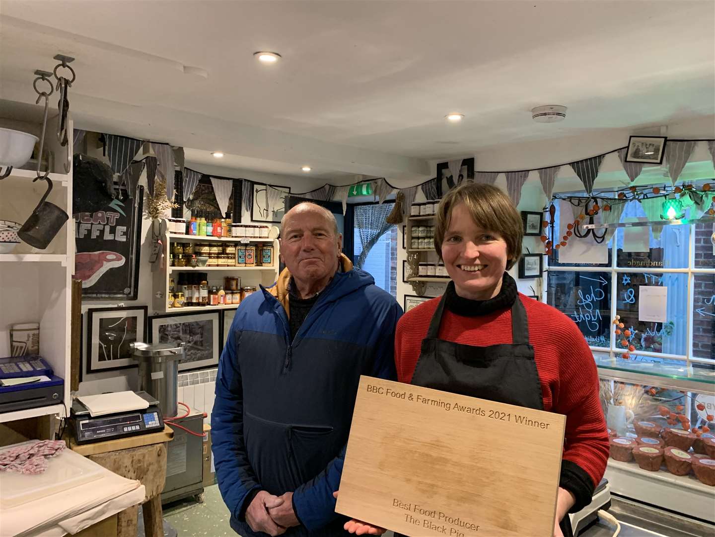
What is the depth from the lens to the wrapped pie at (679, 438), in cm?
338.3
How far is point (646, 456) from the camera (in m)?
3.326
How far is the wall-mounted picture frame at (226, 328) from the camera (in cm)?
446.5
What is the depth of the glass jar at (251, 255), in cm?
444.9
